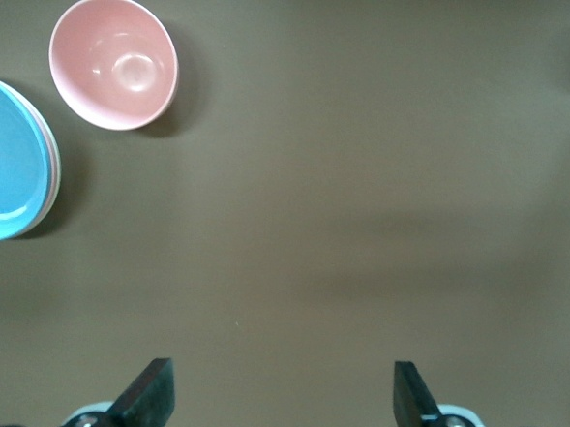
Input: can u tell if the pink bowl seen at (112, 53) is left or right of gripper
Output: Left
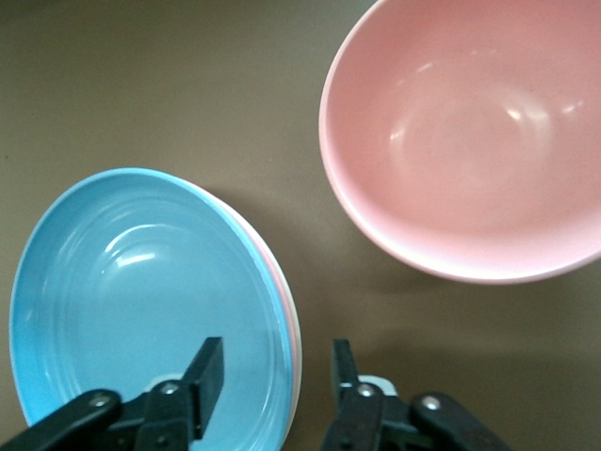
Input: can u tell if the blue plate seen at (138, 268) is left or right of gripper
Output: Left
